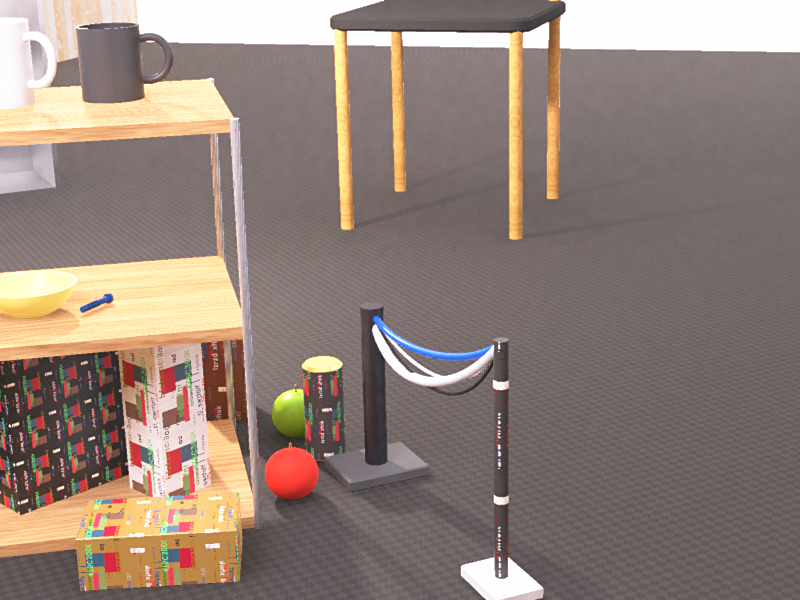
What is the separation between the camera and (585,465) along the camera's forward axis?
1.787 m

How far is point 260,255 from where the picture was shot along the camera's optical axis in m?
2.814

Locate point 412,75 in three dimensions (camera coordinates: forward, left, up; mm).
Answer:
(5252, -48, 863)

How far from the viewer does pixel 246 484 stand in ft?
5.647

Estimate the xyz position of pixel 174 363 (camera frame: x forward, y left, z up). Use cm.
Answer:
(164.0, 27.1, -7.6)

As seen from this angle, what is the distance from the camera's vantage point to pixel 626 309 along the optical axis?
2413mm

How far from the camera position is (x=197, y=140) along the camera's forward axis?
13.320 ft

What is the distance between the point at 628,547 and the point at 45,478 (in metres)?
0.704

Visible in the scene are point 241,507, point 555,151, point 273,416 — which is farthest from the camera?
point 555,151

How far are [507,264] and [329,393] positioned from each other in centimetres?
99.1

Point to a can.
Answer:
(323, 407)

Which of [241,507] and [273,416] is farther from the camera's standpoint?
[273,416]

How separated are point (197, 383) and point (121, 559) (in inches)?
10.27

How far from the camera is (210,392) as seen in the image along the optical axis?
1938mm

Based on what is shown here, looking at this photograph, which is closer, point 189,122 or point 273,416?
point 189,122

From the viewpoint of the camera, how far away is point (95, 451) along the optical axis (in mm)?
1712

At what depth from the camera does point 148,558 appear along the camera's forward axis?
1496 millimetres

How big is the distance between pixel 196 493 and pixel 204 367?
0.888 feet
